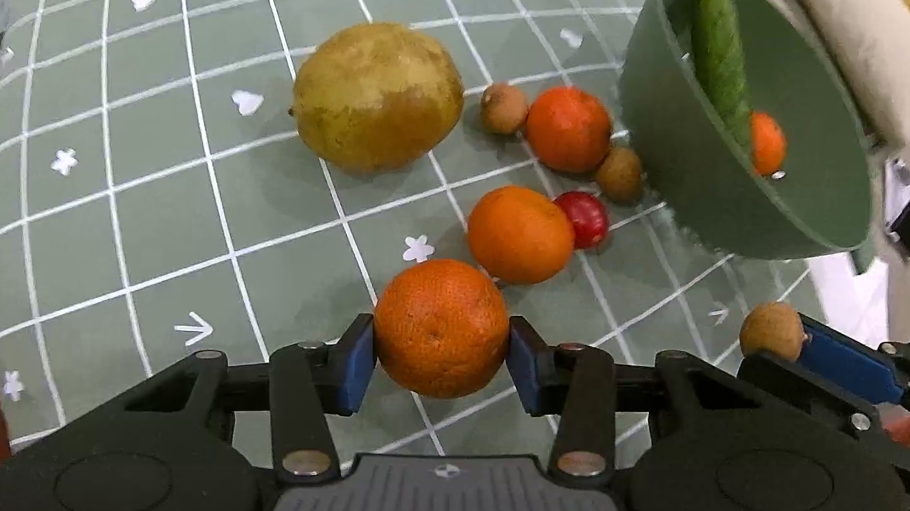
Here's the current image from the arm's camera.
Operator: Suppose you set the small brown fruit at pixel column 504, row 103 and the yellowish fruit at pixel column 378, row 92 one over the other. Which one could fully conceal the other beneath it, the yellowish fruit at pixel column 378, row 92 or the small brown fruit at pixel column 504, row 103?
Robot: the yellowish fruit
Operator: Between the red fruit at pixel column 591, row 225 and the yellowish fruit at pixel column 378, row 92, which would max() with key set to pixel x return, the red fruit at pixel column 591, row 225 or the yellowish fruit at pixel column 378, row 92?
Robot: the red fruit
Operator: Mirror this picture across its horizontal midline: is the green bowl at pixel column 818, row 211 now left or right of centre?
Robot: right
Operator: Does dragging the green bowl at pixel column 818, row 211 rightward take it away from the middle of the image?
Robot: yes
